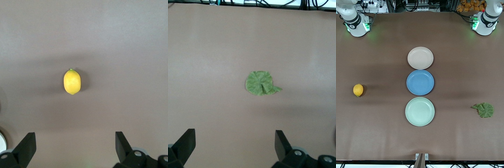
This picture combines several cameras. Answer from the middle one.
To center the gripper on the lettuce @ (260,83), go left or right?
right
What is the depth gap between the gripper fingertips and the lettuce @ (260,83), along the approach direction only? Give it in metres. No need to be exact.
0.41 m
